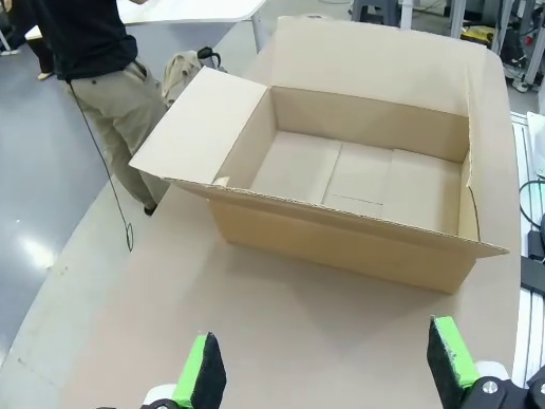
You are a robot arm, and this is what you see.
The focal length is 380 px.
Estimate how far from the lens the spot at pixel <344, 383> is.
437 millimeters.
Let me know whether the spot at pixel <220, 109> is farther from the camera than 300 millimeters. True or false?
True.
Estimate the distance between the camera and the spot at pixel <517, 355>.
547 millimeters.
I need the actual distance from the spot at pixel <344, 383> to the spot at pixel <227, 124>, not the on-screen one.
405 millimeters.
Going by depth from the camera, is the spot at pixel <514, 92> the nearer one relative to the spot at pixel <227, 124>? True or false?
False.
